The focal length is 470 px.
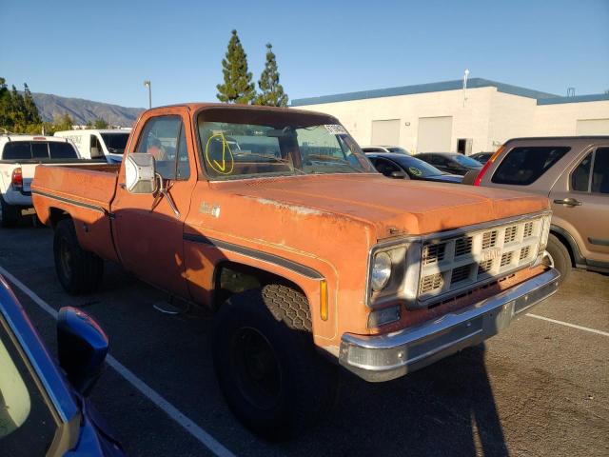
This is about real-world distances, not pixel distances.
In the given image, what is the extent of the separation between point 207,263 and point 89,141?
12.9m

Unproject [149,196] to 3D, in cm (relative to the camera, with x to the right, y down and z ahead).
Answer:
(-127, -26, 383)

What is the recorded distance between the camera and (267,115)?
4031 millimetres

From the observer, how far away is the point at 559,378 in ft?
12.2

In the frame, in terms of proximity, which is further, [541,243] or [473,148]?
[473,148]

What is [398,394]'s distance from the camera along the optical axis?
3.44 meters

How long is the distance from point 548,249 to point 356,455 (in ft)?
13.0

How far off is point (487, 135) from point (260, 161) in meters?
29.0

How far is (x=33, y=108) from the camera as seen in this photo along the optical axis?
38.4 metres

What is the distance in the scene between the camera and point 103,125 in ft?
136

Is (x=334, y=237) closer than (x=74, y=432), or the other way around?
(x=74, y=432)

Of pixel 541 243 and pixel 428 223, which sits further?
pixel 541 243

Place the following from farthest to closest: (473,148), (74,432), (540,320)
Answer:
1. (473,148)
2. (540,320)
3. (74,432)

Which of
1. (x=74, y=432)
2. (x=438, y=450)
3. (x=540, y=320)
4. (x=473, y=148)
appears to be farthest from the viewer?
(x=473, y=148)

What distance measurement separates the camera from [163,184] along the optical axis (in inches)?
144

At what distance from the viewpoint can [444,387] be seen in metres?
3.53

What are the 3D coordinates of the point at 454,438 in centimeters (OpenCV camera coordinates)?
(94, 131, 292)

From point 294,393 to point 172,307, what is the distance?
1.65 metres

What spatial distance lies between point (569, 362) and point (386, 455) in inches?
85.4

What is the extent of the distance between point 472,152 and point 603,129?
820cm

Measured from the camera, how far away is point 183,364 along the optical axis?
385 centimetres

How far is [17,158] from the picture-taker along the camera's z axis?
1042cm

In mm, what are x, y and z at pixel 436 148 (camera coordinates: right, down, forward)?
(9133, -5572, 32406)
